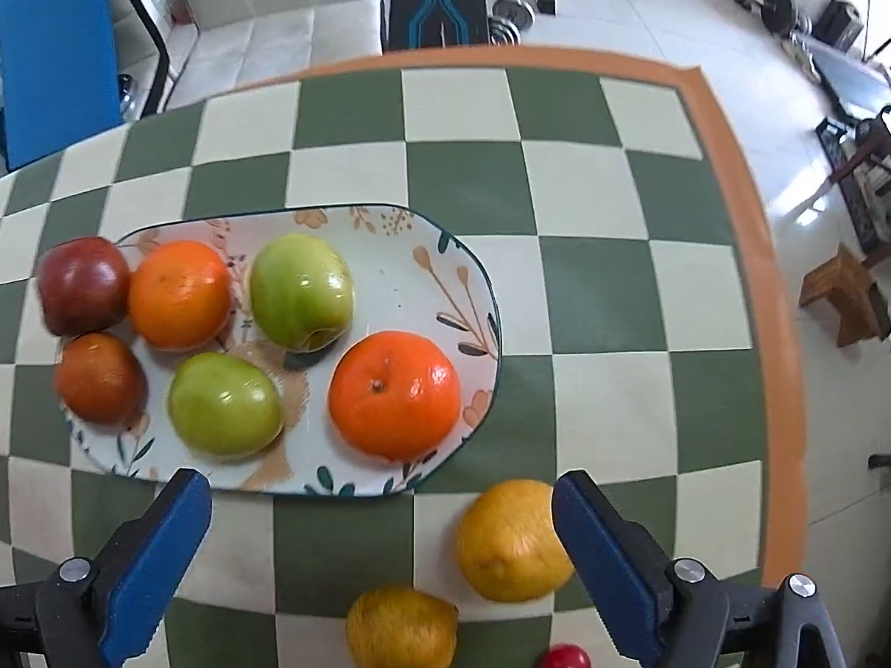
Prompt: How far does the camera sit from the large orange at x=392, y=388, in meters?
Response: Around 0.195 m.

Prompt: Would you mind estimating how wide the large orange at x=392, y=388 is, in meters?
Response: Around 0.059 m, I'd say.

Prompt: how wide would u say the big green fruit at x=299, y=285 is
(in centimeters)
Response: Maybe 5.2 cm.

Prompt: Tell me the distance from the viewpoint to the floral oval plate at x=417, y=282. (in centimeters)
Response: Depth: 25.3 cm.

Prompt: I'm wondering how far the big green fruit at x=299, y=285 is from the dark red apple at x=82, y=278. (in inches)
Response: Around 5.0 in, point to point.

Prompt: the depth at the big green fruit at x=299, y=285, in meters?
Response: It's about 0.210 m away.

